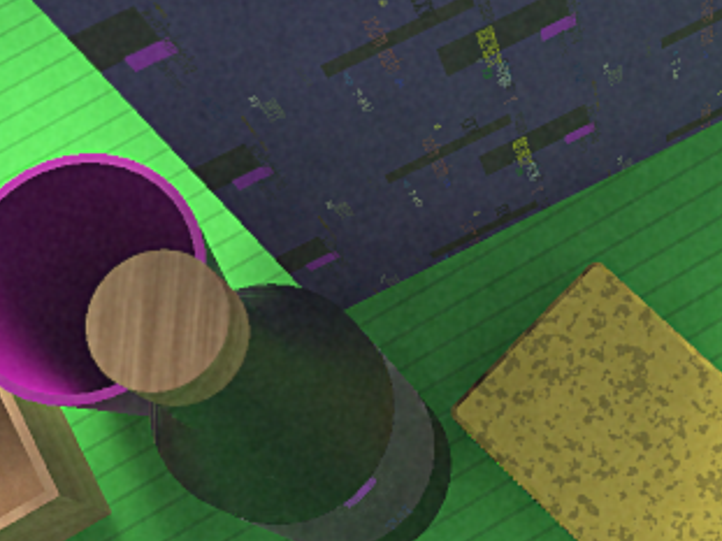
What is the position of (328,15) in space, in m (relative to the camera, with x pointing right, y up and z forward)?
(-0.007, 0.058, 0.395)

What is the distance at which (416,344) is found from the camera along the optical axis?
0.598 metres

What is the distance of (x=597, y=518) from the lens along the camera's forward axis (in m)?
0.545

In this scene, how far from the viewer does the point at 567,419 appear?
55.4cm

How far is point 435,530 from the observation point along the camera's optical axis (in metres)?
0.582

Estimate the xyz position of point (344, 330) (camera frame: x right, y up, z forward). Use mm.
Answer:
(-4, -15, 451)

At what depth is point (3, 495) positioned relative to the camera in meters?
0.608

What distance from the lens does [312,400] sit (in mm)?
428

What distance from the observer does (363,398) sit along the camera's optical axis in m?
0.447

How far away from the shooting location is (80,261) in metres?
0.589
